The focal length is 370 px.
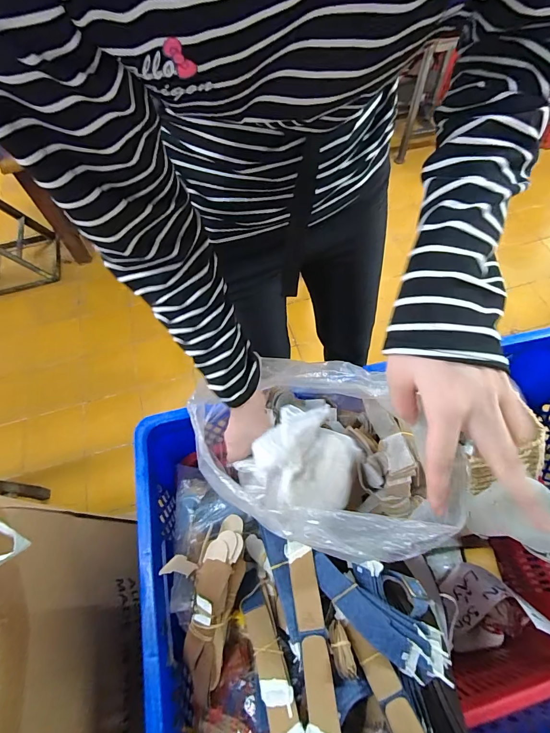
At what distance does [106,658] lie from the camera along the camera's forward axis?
0.512 meters

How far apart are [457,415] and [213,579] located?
356 millimetres

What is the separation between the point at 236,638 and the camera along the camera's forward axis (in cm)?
45.9

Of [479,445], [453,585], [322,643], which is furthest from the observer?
[453,585]

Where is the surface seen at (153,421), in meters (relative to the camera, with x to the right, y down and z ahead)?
(-0.185, 0.084, 0.558)

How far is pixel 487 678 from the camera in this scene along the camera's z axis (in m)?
0.548

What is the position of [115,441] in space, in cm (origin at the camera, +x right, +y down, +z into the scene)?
(-53.9, 25.2, 123.8)

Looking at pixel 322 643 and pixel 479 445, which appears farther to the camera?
pixel 322 643

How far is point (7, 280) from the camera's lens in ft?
5.197

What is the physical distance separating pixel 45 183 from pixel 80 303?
1391 mm

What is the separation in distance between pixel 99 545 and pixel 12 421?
34.96 inches

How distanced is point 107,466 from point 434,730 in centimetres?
107.8

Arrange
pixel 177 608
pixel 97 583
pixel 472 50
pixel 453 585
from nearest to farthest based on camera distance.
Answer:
pixel 472 50 < pixel 177 608 < pixel 97 583 < pixel 453 585

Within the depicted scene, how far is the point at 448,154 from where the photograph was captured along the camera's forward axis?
10.65 inches

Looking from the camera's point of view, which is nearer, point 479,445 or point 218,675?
point 479,445

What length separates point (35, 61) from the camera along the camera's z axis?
18.4 centimetres

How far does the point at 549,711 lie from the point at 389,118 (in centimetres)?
75.4

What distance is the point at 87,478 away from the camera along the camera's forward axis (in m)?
1.167

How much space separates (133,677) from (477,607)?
56.7cm

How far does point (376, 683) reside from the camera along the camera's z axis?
385mm

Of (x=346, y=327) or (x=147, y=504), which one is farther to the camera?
(x=346, y=327)

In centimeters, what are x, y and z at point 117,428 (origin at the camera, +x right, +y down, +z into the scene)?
(-54.1, 21.2, 126.1)

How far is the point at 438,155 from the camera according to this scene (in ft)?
0.913
